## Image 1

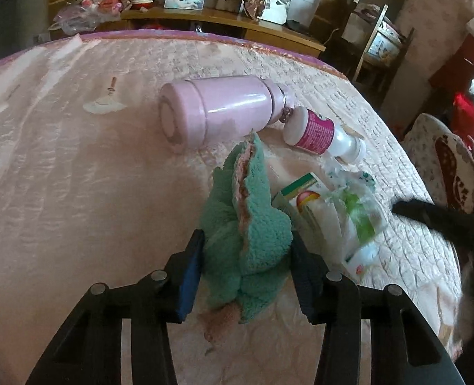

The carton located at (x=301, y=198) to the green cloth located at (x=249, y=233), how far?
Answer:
The estimated distance from the green cloth located at (x=249, y=233) to the carton located at (x=301, y=198) is 8.7 centimeters.
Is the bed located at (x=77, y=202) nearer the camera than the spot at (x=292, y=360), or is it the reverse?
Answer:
Of the bed located at (x=77, y=202) and the spot at (x=292, y=360), nearest the camera position is the spot at (x=292, y=360).
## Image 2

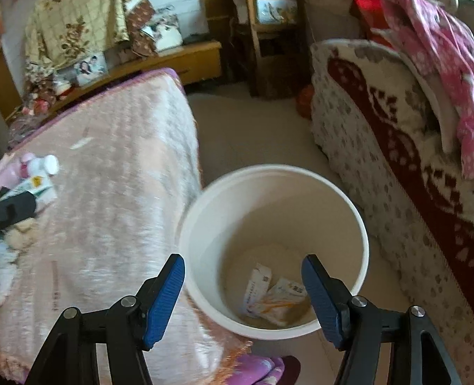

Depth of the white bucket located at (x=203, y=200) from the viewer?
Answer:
The picture puts the white bucket located at (x=203, y=200) at a depth of 33.2 centimeters.
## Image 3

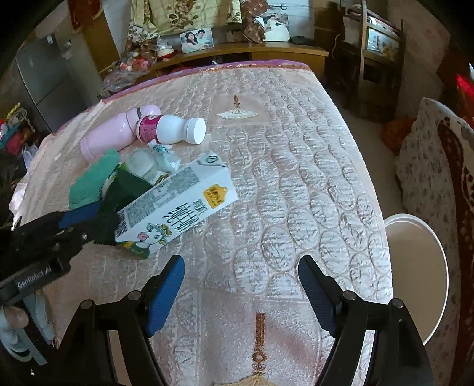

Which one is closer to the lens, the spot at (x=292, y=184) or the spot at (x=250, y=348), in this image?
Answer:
When the spot at (x=292, y=184) and the spot at (x=250, y=348) are compared by distance to the camera, the closer is the spot at (x=250, y=348).
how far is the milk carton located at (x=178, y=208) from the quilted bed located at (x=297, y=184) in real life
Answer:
As the crow flies, the quilted bed located at (x=297, y=184) to the milk carton located at (x=178, y=208) is 13.0 centimeters.
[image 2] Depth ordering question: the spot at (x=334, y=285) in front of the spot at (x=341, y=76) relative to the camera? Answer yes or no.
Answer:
yes
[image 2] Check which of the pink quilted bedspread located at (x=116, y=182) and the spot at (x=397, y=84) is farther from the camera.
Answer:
Ranking the pink quilted bedspread located at (x=116, y=182) and the spot at (x=397, y=84) by depth, the farther comes out as the spot at (x=397, y=84).
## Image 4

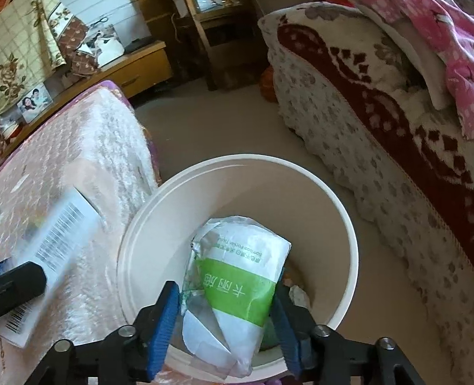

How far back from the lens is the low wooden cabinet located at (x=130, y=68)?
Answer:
The low wooden cabinet located at (x=130, y=68) has a depth from the camera of 112.1 centimeters.
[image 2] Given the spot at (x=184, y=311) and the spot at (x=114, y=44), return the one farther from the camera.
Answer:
Ranking the spot at (x=184, y=311) and the spot at (x=114, y=44) by depth, the farther comes out as the spot at (x=114, y=44).
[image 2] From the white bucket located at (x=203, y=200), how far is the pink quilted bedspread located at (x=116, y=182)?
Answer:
A string stretched from the white bucket located at (x=203, y=200) to the pink quilted bedspread located at (x=116, y=182) would measure 13.6 centimeters.
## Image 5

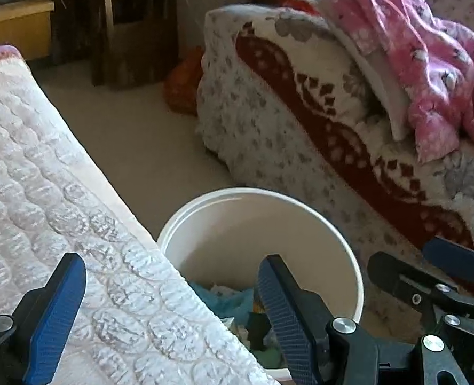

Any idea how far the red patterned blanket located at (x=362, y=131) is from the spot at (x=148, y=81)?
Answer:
The actual distance between the red patterned blanket located at (x=362, y=131) and the spot at (x=148, y=81) is close to 109.4 centimeters.
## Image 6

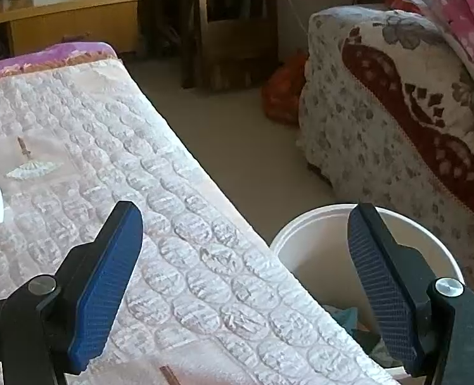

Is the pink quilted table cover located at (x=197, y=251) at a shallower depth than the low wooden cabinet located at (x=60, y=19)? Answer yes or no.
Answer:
yes
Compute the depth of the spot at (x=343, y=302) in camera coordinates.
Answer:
The spot at (x=343, y=302) sits 65.8 centimeters from the camera.
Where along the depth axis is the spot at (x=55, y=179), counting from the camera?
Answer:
The spot at (x=55, y=179) appears at a camera distance of 42.6 centimeters.
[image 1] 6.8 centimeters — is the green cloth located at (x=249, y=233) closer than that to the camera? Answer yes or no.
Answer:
no
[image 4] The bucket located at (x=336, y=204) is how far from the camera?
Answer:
The bucket located at (x=336, y=204) lies at roughly 23.0 centimeters from the camera.
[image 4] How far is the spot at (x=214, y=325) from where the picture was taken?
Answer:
The spot at (x=214, y=325) has a depth from the camera of 9.1 centimeters.
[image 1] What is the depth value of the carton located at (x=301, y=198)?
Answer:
Looking through the camera, the carton located at (x=301, y=198) is about 17.0 centimeters away.
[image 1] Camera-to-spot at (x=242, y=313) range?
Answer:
The spot at (x=242, y=313) appears at a camera distance of 9.9 centimeters.
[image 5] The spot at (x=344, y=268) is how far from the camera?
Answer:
The spot at (x=344, y=268) sits 42.8 centimeters from the camera.
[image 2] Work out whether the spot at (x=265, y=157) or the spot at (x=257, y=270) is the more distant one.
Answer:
Comparing how far the spot at (x=265, y=157) and the spot at (x=257, y=270) are from the camera, the farther is the spot at (x=265, y=157).
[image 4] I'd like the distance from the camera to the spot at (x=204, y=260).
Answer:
The picture puts the spot at (x=204, y=260) at a depth of 10.6 centimeters.
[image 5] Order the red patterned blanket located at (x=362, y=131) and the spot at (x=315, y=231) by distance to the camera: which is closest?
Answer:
Of the spot at (x=315, y=231) and the red patterned blanket located at (x=362, y=131), the one nearer the lens is the spot at (x=315, y=231).
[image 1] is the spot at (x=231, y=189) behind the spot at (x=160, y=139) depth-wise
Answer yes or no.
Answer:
no
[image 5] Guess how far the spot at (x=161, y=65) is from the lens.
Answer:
From the lens, the spot at (x=161, y=65) is about 141.0 centimeters away.
